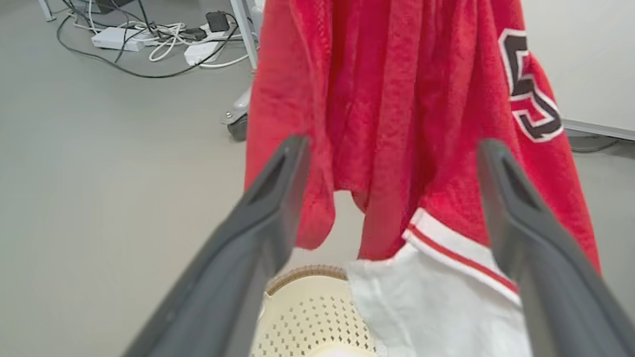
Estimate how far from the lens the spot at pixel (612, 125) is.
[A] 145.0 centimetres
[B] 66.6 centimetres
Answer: B
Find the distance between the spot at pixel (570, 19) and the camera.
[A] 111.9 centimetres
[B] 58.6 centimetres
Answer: B
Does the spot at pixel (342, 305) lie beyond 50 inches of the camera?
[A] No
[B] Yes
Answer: A
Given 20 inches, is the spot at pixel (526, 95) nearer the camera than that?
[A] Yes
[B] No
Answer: A
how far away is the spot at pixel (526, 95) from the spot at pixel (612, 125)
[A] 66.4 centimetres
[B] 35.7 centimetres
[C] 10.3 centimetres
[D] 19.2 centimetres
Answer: A
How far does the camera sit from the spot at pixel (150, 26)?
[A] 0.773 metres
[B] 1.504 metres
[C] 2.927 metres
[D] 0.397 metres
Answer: B
